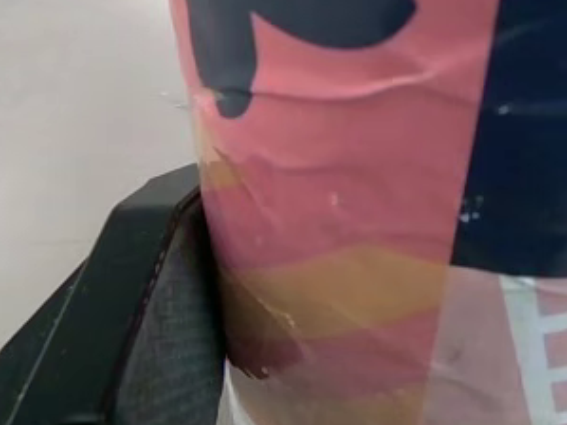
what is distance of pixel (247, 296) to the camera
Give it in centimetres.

7.3

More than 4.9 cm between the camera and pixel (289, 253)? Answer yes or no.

yes

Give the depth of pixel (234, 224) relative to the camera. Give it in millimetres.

69

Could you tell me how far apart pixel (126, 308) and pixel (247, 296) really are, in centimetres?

1.1

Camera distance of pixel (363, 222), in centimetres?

5.8

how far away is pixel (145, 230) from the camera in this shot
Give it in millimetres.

75

